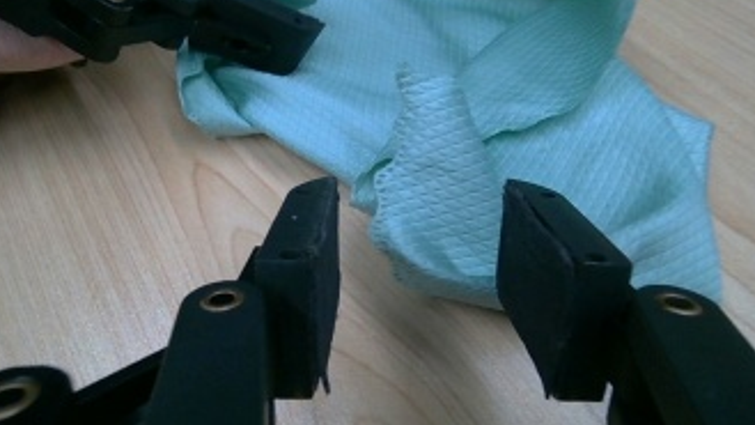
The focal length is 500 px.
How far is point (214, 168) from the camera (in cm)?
16.5
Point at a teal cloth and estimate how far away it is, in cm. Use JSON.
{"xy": [444, 104], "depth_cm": 10.8}
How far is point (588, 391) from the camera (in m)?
0.076
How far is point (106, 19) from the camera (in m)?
0.128
